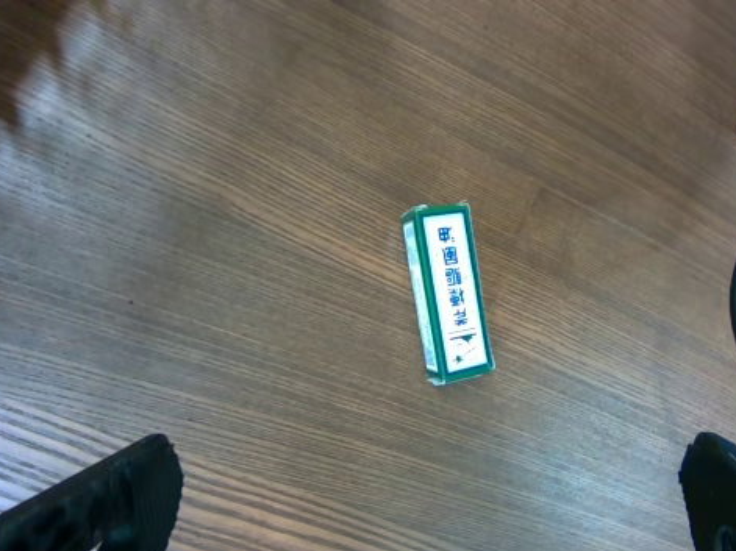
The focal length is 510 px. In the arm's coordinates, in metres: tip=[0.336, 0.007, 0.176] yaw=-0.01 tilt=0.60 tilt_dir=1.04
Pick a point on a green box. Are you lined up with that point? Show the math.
Green box: pixel (438, 231)
Where the gripper would land if it went straight down: (318, 362)
Error right in the picture ≈ 0.057 m
Error up in the picture ≈ 0.071 m
Picture right, in the arm's axes = (cos(yaw), sin(yaw)) = (cos(-0.01), sin(-0.01)) = (1.000, -0.010)
Picture up, in the arm's axes = (-sin(yaw), cos(yaw)) = (0.010, 1.000)
Move = error right × picture right + error up × picture up = 0.057 × (1.000, -0.010) + 0.071 × (0.010, 1.000) = (0.058, 0.070) m
Target = tip + move = (0.336, 0.007) + (0.058, 0.070) = (0.394, 0.077) m
Length of the move = √(0.058² + 0.070²) = 0.091 m
Lined up (within 0.02 m)? 0.091 ≥ 0.02, so no
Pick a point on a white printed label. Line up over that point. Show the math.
White printed label: pixel (452, 266)
Where the gripper would land if it went straight down: (318, 362)
Error right in the picture ≈ 0.065 m
Error up in the picture ≈ 0.053 m
Picture right, in the arm's axes = (cos(yaw), sin(yaw)) = (cos(-0.01), sin(-0.01)) = (1.000, -0.010)
Picture up, in the arm's axes = (-sin(yaw), cos(yaw)) = (0.010, 1.000)
Move = error right × picture right + error up × picture up = 0.065 × (1.000, -0.010) + 0.053 × (0.010, 1.000) = (0.066, 0.052) m
Target = tip + move = (0.336, 0.007) + (0.066, 0.052) = (0.402, 0.059) m
Length of the move = √(0.066² + 0.052²) = 0.084 m
Lined up before moving (within 0.02 m)? 0.084 ≥ 0.02, so no
